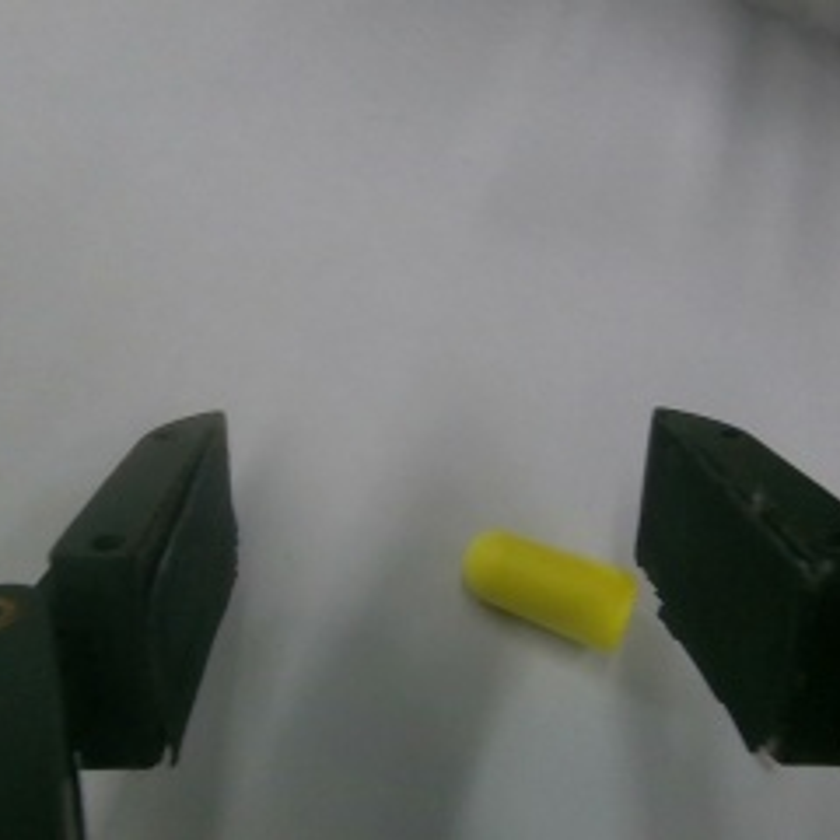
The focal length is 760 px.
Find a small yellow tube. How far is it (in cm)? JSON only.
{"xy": [551, 589], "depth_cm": 11.5}
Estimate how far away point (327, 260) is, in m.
0.149
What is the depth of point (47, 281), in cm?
13.5
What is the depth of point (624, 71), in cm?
20.2
